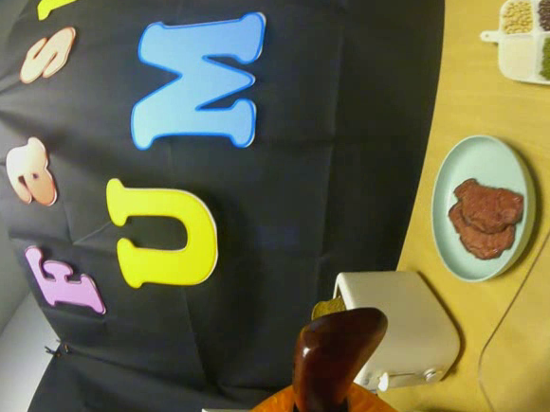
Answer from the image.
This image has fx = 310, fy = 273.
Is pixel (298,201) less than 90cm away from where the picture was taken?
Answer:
Yep
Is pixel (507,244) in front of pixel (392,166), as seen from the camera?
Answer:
Yep
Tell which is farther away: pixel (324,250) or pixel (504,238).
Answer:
Pixel (324,250)
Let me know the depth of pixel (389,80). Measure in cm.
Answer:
53.5cm
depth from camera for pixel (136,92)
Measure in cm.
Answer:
61.0cm
